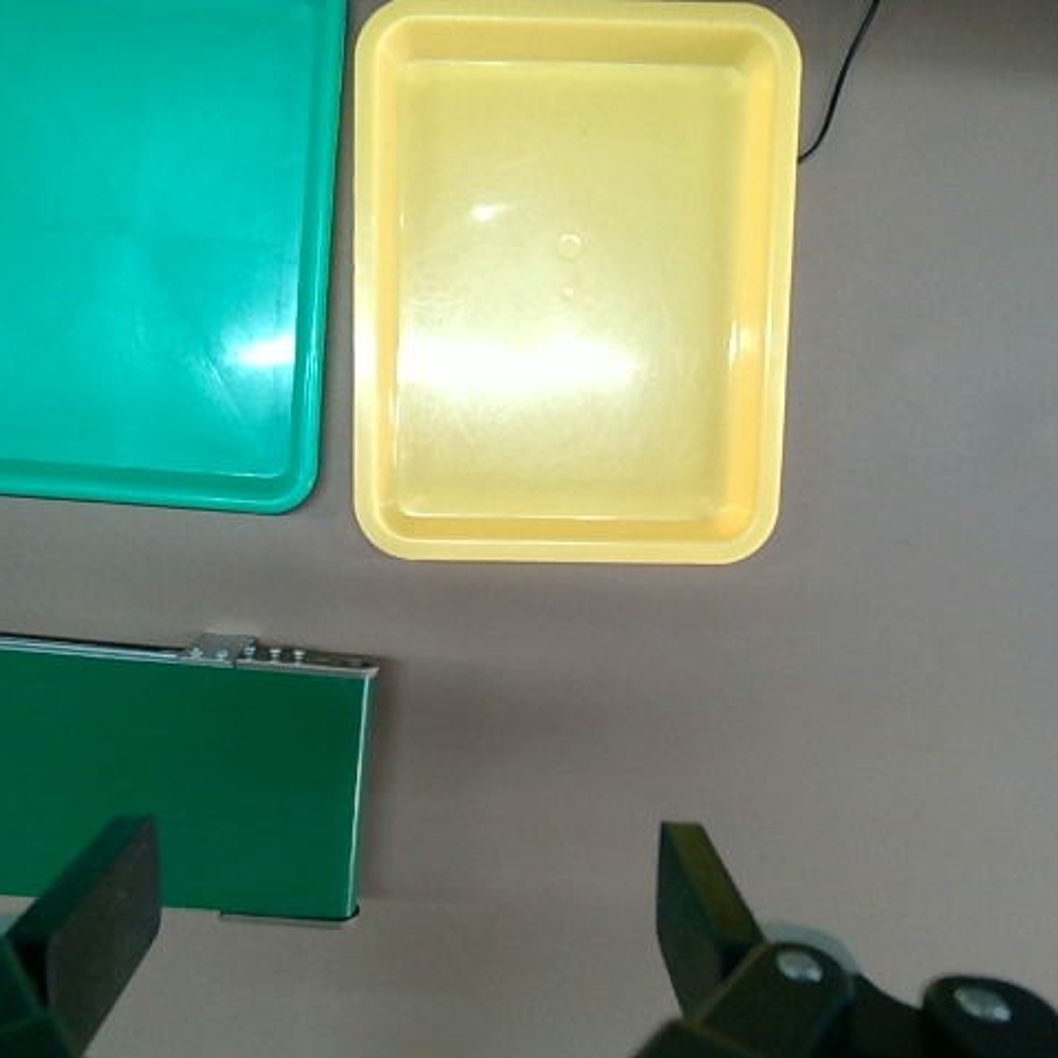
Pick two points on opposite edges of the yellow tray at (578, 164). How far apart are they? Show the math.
Actual size ~ 26.1 cm
Edge pixels: (358, 277), (788, 283)
Size in the image = sqrt((788 - 358)**2 + (283 - 277)**2) = 430 px
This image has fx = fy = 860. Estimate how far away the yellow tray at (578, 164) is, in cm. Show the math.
Distance from the camera = focal length * actual size / size in the image = 860 * 26.1 / 430 = 52.2 cm
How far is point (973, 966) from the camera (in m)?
0.595
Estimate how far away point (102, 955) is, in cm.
12.8
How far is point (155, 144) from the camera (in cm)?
52.8
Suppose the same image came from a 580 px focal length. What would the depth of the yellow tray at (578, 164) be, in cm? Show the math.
Distance from the camera = focal length * actual size / size in the image = 580 * 26.1 / 430 = 35.2 cm
